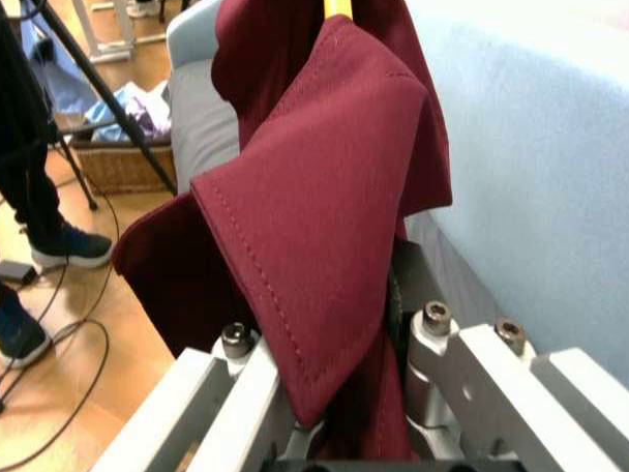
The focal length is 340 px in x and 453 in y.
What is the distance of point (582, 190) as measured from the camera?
53.7 centimetres

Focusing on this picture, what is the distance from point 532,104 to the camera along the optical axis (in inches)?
23.78

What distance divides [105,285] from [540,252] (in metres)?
1.363

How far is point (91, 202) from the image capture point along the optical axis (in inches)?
59.50

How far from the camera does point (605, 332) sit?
52.0 centimetres

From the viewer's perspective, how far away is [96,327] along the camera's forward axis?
1145mm

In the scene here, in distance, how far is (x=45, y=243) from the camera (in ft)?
3.981

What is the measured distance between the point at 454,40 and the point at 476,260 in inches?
14.73

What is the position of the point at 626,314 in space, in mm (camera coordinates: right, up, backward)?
(466, -88, -494)

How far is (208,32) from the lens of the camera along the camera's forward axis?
51.75 inches

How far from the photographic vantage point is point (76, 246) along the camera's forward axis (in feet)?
4.166

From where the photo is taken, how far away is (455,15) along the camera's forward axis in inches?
29.41

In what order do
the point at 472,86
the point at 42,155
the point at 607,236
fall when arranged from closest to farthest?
the point at 607,236 < the point at 472,86 < the point at 42,155

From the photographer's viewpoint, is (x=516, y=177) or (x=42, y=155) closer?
(x=516, y=177)

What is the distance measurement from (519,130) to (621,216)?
201 millimetres

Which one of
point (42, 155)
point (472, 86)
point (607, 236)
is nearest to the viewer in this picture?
point (607, 236)

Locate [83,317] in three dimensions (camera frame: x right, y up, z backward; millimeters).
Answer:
(-809, -213, -1169)

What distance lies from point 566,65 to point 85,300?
1.458m

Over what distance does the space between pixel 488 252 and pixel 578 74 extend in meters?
0.291

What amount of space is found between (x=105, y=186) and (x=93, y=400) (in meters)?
0.831

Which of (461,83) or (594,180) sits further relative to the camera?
(461,83)

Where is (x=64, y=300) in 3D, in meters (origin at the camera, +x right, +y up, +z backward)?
(-0.901, -0.175, -1.205)

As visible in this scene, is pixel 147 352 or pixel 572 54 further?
pixel 147 352
